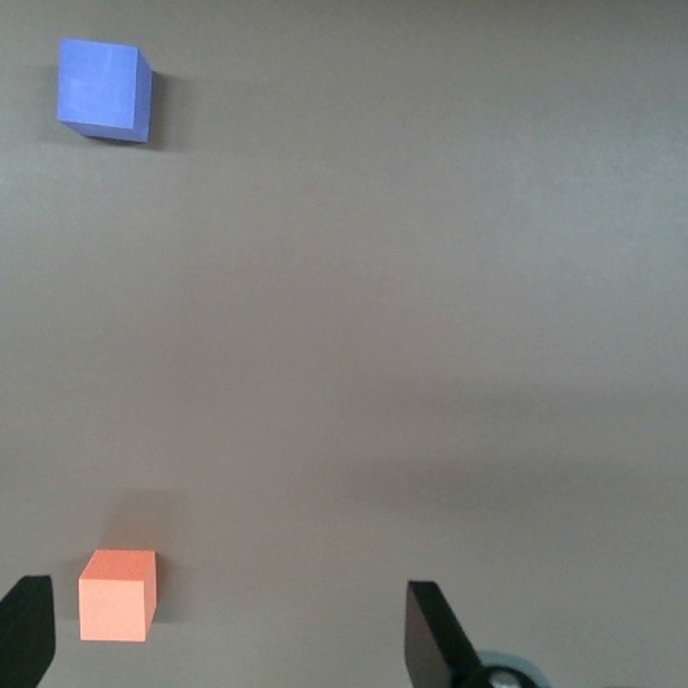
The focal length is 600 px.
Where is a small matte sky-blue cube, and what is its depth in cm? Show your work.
Location: (104, 78)
Edge pixels: (59, 87), (150, 93)
Size in the image = √((150 − 59)² + (93 − 87)²) = 91 px
Physical size ≈ 7.0 cm
Distance from the camera = focal length × physical size ÷ size in the image = 600 × 7.0 ÷ 91 = 46.2 cm
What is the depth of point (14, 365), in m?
0.56
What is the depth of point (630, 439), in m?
0.59
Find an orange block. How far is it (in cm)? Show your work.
Location: (118, 583)
Edge pixels: (117, 551), (117, 640)
Size in the image = 640 − 551 = 89 px
Physical size ≈ 8.2 cm
Distance from the camera = focal length × physical size ÷ size in the image = 600 × 8.2 ÷ 89 = 55.3 cm
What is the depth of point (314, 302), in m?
0.55
